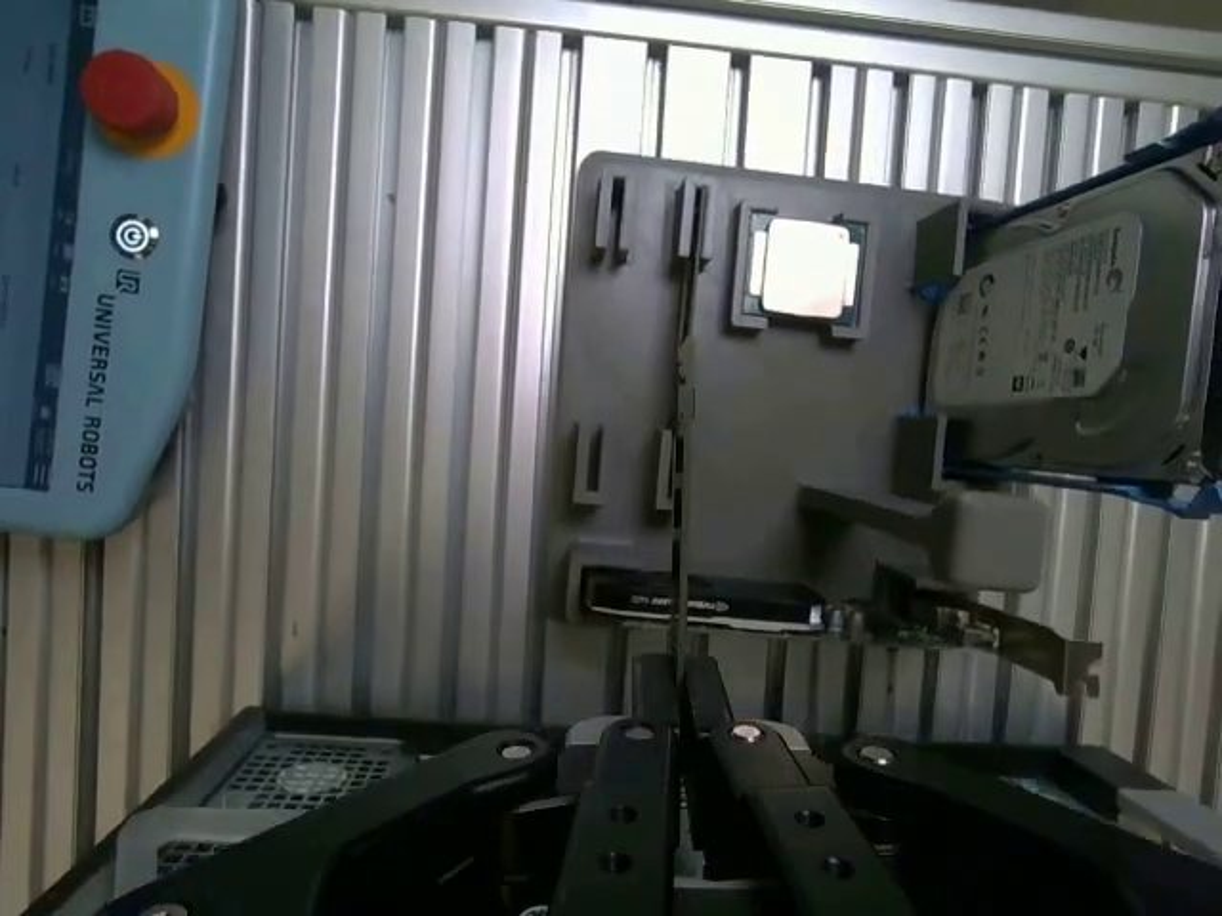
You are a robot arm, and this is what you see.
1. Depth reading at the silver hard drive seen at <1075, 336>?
10.2 inches
